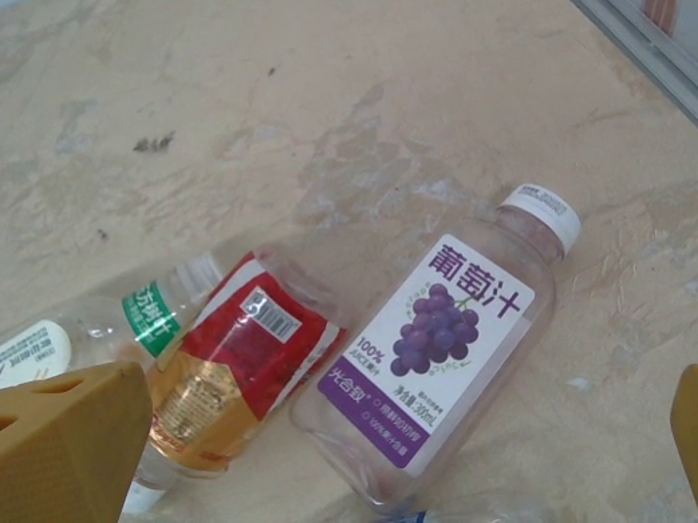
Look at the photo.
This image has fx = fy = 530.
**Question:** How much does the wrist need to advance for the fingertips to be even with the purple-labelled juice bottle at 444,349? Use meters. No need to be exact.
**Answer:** 0.11 meters

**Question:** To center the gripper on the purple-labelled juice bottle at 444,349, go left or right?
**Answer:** right

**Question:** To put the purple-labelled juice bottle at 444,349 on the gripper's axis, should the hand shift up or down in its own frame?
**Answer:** down

